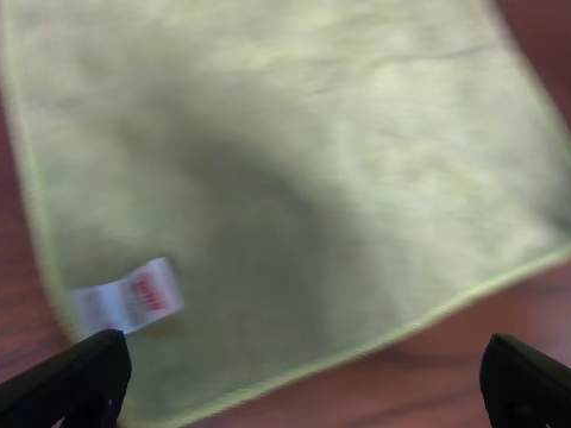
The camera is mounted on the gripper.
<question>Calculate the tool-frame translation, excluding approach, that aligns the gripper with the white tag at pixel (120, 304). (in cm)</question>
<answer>left: 6.9 cm / down: 2.4 cm</answer>
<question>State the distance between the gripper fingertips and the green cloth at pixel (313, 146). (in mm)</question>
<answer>122 mm</answer>
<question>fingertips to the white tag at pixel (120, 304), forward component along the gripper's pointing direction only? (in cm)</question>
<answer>4.6 cm</answer>
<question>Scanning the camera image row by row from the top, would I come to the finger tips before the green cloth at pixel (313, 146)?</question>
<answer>no</answer>
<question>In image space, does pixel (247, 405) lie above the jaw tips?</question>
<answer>no</answer>
